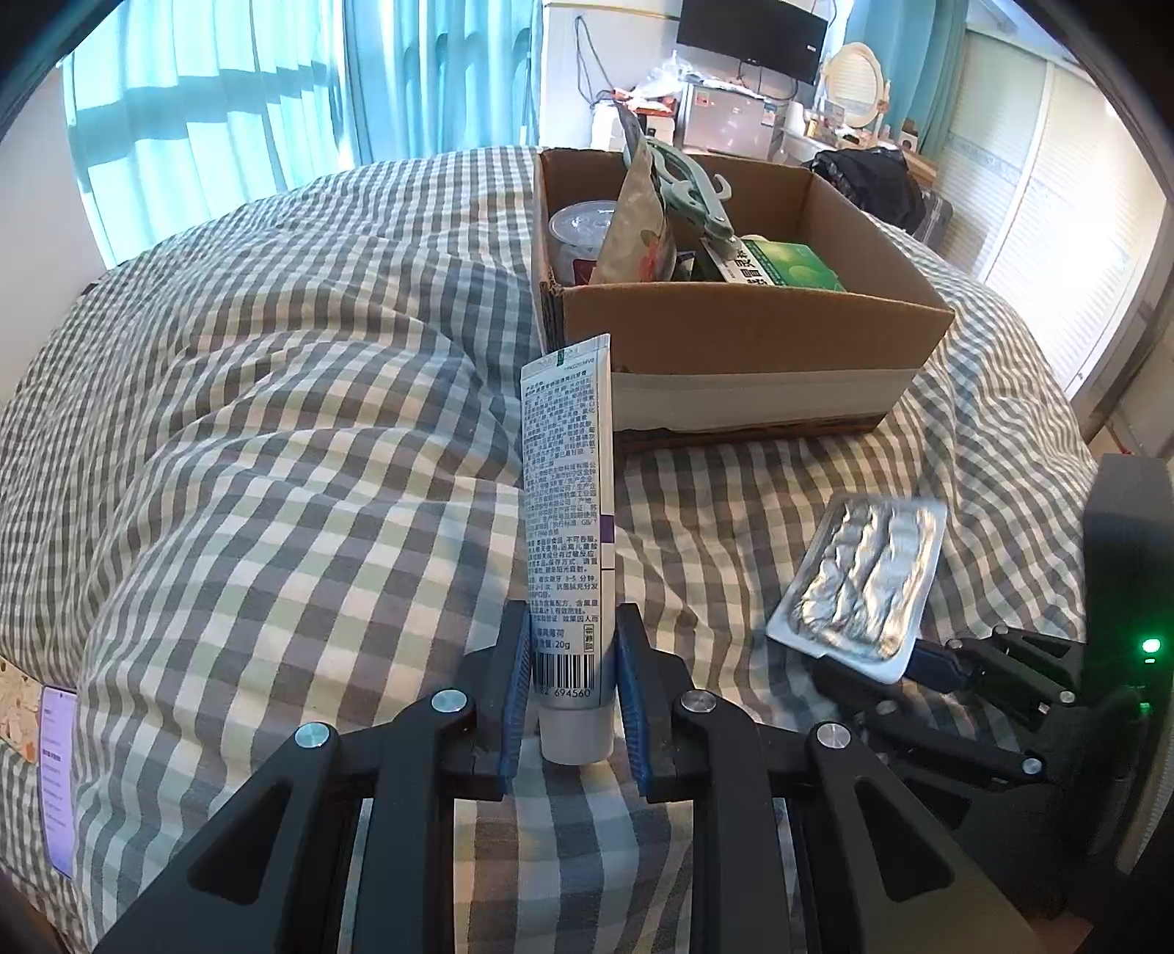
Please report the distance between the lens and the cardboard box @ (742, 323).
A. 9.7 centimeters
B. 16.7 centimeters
B
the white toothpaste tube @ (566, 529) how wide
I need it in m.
0.023 meters
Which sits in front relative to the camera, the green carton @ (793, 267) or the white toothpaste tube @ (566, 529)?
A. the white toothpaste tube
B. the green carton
A
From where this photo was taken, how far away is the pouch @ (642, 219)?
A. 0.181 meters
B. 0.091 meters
A
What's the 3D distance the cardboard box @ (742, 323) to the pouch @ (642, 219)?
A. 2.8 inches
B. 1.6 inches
A
